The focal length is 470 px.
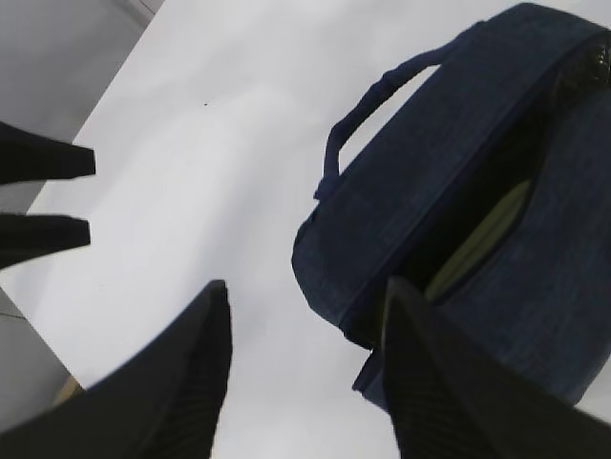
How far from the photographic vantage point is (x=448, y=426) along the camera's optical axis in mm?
71

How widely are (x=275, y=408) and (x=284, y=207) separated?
0.684ft

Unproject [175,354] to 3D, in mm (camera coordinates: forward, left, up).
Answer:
(85, 24, -26)

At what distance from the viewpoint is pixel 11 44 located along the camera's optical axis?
1009 mm

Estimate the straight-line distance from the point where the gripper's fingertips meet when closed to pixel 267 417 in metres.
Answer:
0.36

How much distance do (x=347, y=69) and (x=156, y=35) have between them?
1.352ft

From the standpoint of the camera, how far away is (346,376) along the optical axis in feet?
1.38

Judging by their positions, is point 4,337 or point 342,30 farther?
point 4,337

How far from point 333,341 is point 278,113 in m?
0.29

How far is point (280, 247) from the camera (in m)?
0.51

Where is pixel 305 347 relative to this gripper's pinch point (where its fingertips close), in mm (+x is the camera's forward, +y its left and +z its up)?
(328, 1, -104)

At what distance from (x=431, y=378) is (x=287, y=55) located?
59.4 cm

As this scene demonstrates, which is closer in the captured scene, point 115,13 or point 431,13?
point 431,13

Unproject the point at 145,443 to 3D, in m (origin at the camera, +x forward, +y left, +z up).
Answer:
(0.062, 0.021, -0.030)

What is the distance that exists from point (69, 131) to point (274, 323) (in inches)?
37.01

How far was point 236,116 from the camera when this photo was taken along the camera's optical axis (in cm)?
62.6

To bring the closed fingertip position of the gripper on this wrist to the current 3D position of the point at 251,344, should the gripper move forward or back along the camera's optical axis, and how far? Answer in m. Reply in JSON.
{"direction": "forward", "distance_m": 0.358}

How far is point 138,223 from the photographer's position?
0.64 metres

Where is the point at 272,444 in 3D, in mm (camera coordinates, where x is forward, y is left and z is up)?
(427, 32, -209)

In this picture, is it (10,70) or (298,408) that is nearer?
(298,408)

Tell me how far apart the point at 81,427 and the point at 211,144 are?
1.921ft

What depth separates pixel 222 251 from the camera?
546mm

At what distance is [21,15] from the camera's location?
1.00 metres

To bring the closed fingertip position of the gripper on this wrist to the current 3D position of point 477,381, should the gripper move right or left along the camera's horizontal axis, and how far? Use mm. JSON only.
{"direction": "right", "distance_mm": 28}

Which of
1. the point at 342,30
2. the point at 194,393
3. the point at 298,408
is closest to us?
the point at 194,393

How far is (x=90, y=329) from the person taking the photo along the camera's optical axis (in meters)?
0.60

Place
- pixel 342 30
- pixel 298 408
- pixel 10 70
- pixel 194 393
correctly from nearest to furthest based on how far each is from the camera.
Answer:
1. pixel 194 393
2. pixel 298 408
3. pixel 342 30
4. pixel 10 70
